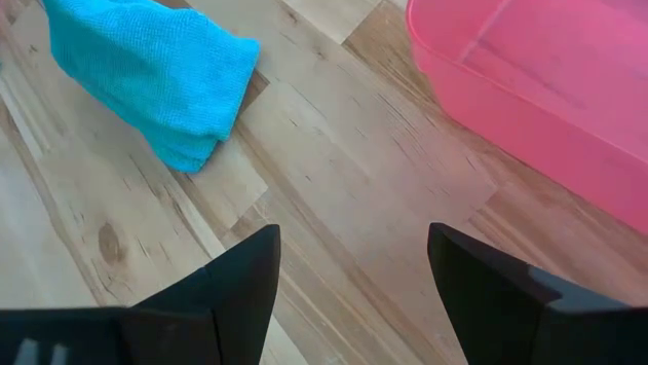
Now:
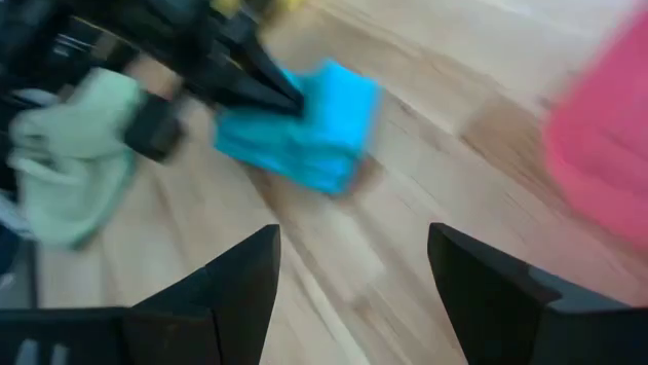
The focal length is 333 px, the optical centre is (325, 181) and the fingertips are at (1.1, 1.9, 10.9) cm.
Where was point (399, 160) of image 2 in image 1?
[286, 73]
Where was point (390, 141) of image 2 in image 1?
[278, 54]
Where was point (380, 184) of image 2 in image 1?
[266, 101]
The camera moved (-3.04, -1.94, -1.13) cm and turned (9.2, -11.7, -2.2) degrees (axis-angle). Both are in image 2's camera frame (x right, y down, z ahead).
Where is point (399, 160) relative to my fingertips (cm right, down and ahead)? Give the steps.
Match in image 1: (286, 73)
Lens distortion: small
Corrected for the turn = (286, 73) rotated by (-9.2, 11.7, 2.2) degrees = (358, 130)
Parallax in x = 358 − 399 = -41 px
Pixels from centre = 358 − 325 = 33 px
Depth = (focal length × move right − pixels from centre × move ahead) ÷ parallax = (333 × (-3.04) − 33 × (-1.13)) ÷ (-41) = (-1012.32 − (-37.29)) ÷ (-41) = -975.03 ÷ (-41) = 23.8 cm
Right of the camera = (x − centre x) × depth ÷ focal length = (399 − 325) × 23.8 ÷ 333 = 5.3 cm
Down from the camera = (y − centre y) × depth ÷ focal length = (160 − 181) × 23.8 ÷ 333 = -1.5 cm
From the fingertips = (right, down, depth) − fingertips = (5.3, -1.5, 23.8) − (1.1, 1.9, 10.9) = (4.2, -3.4, 12.9) cm
Between the fingers? no
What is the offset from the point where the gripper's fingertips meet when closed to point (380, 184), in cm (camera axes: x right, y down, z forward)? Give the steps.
Match in image 1: (266, 101)
Lens distortion: small
Corrected for the turn = (266, 101) rotated by (-9.2, 11.7, 2.2) degrees = (337, 156)
Parallax in x = 337 − 380 = -43 px
Pixels from centre = 337 − 325 = 12 px
Depth = (focal length × move right − pixels from centre × move ahead) ÷ parallax = (333 × (-3.04) − 12 × (-1.13)) ÷ (-43) = (-1012.32 − (-13.56)) ÷ (-43) = -998.76 ÷ (-43) = 23.2 cm
Right of the camera = (x − centre x) × depth ÷ focal length = (380 − 325) × 23.2 ÷ 333 = 3.8 cm
Down from the camera = (y − centre y) × depth ÷ focal length = (184 − 181) × 23.2 ÷ 333 = 0.2 cm
From the fingertips = (right, down, depth) − fingertips = (3.8, 0.2, 23.2) − (1.1, 1.9, 10.9) = (2.7, -1.7, 12.3) cm
Between the fingers? no
